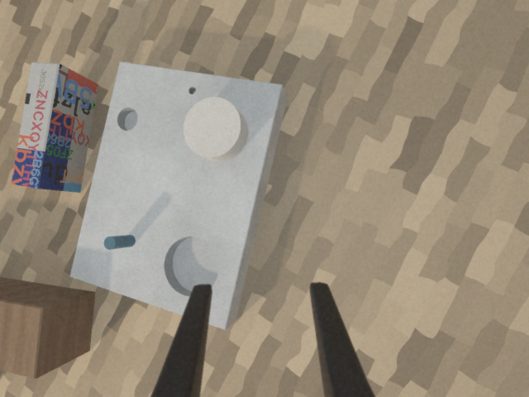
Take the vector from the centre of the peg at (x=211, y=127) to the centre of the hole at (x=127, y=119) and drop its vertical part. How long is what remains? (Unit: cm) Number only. 6.3
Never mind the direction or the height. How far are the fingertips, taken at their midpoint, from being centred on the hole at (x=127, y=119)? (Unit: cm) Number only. 13.5
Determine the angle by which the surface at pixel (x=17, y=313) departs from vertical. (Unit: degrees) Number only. 90
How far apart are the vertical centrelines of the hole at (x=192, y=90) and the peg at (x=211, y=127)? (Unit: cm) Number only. 3.3
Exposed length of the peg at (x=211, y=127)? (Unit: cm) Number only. 1.4
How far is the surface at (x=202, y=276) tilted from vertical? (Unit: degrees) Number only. 90
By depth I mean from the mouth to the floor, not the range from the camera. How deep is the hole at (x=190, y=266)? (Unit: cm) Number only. 1.0
